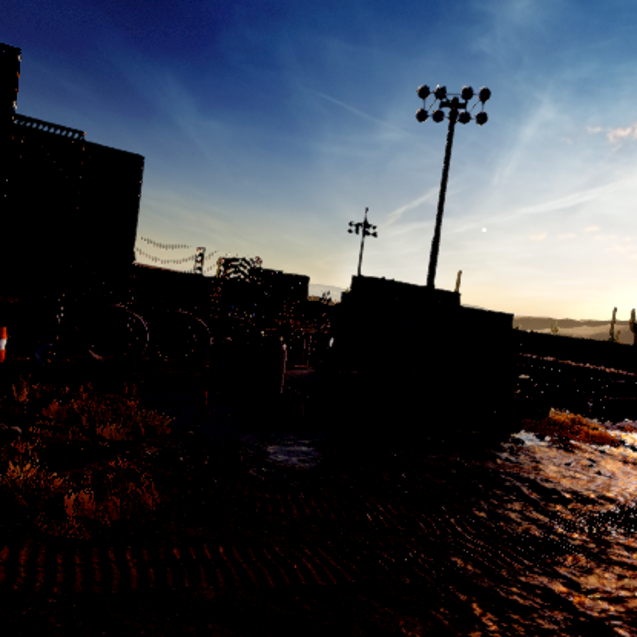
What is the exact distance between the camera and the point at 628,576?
4.98 m

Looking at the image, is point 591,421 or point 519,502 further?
point 591,421

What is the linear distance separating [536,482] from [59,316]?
3043cm

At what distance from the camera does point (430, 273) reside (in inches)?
779

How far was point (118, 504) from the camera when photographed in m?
5.23

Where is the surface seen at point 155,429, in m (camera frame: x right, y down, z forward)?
(-2.62, 1.83, 8.28)

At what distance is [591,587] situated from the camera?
15.3 ft

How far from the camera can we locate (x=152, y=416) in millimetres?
8671

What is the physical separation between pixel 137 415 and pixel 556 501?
23.3 ft

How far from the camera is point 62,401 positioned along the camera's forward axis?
9.43m

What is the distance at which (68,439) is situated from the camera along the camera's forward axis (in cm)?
764

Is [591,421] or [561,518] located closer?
[561,518]

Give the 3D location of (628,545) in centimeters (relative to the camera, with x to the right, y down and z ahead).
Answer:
(376, 276, 557)

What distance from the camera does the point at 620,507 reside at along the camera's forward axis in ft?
22.4

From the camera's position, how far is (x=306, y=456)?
801 centimetres

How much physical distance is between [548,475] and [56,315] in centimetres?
3026

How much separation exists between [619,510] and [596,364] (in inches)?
1555

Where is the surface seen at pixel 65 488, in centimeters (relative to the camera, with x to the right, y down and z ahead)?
(-291, 200, 596)

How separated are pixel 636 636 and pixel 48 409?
9068mm

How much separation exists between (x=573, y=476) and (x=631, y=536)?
2335 millimetres
